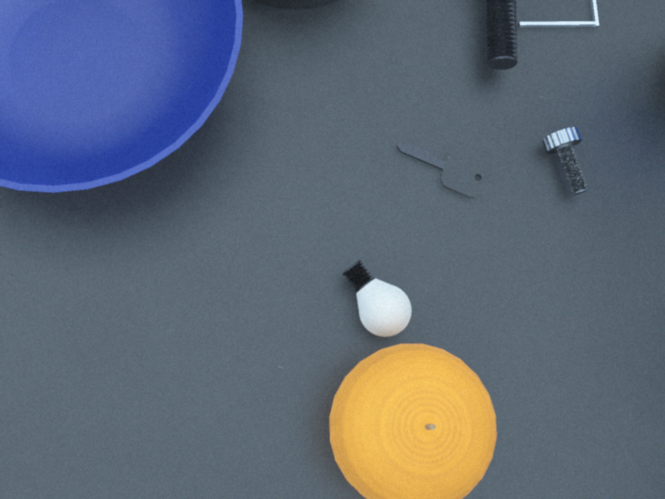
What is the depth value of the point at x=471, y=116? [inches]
17.8 in.
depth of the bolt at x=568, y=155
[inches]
17.3 in.
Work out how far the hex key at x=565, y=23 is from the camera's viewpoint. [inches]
18.3 in.
